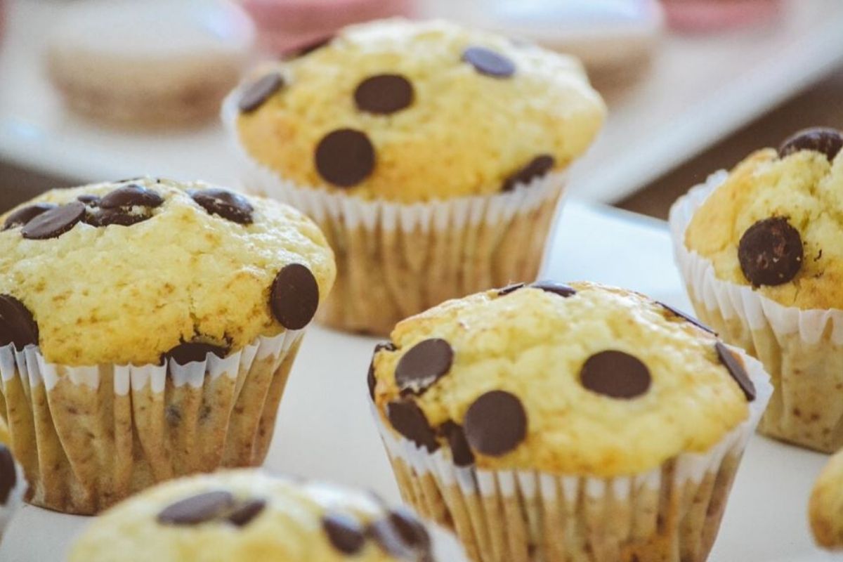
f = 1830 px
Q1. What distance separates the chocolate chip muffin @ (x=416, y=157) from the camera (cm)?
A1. 35.6

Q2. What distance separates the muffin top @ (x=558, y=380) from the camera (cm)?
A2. 27.9

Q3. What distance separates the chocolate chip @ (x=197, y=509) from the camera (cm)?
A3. 24.0

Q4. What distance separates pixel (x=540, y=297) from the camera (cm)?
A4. 29.4

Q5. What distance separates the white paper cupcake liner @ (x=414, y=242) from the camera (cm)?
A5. 36.5

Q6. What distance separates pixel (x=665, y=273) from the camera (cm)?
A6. 38.1

